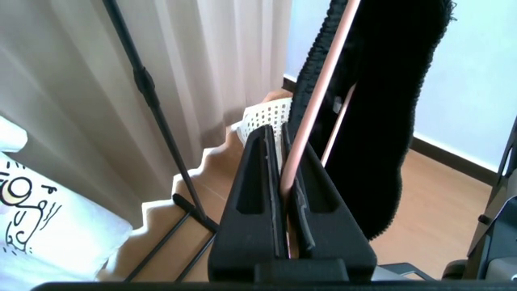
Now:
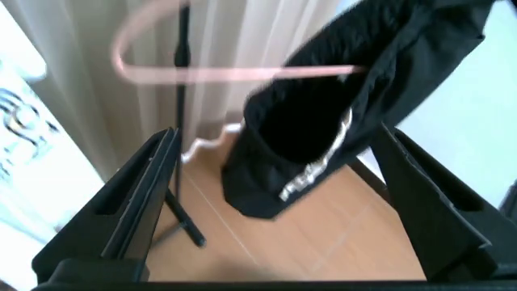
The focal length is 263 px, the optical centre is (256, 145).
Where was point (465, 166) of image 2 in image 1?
[484, 88]
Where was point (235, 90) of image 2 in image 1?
[223, 90]
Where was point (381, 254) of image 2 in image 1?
[421, 204]
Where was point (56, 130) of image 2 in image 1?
[56, 189]
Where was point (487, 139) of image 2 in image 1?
[499, 52]
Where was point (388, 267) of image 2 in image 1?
[432, 216]
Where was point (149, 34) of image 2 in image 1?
[115, 67]
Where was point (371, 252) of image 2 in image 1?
[410, 206]
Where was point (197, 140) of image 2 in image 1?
[205, 150]
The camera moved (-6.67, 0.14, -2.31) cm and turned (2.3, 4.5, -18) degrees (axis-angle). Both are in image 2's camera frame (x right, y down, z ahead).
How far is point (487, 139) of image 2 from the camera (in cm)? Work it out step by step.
Same point in image 1: (499, 52)
Lens distortion: small
With the camera's turn undone = (499, 52) rotated by (-2.3, -4.5, 18) degrees = (475, 140)
Parallax in x = 475 − 487 = -12 px
Pixels from centre = 475 − 256 = 219 px
Depth = (focal length × move right − pixels from centre × move ahead) / parallax = (263 × (-6.67) − 219 × (-2.31)) / (-12) = (-1754.21 − (-505.89)) / (-12) = -1248.32 / (-12) = 104.0 cm
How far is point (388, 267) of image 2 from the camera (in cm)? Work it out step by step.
Same point in image 1: (432, 216)
Lens distortion: small
With the camera's turn undone = (432, 216) rotated by (-2.3, -4.5, 18) degrees = (376, 270)
Parallax in x = 376 − 388 = -12 px
Pixels from centre = 376 − 256 = 120 px
Depth = (focal length × move right − pixels from centre × move ahead) / parallax = (263 × (-6.67) − 120 × (-2.31)) / (-12) = (-1754.21 − (-277.2)) / (-12) = -1477.01 / (-12) = 123.1 cm
